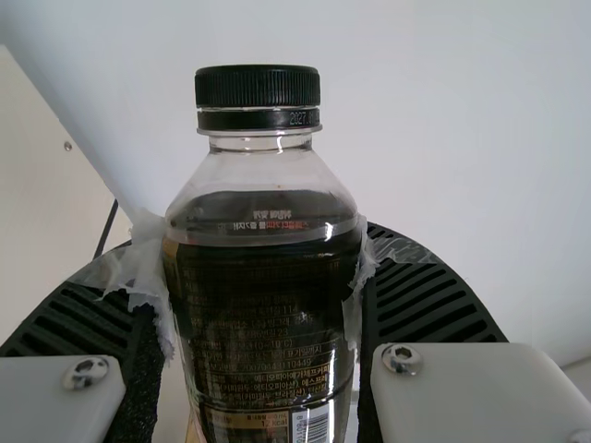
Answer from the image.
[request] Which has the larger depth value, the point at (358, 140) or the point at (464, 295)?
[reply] the point at (358, 140)
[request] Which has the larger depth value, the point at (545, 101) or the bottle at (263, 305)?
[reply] the point at (545, 101)
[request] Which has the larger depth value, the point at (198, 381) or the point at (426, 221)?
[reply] the point at (426, 221)
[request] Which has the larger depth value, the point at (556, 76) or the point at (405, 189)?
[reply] the point at (405, 189)
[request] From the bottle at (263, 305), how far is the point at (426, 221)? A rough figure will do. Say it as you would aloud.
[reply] twenty-six inches
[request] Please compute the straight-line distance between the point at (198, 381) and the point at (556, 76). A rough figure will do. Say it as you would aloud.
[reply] twenty-five inches
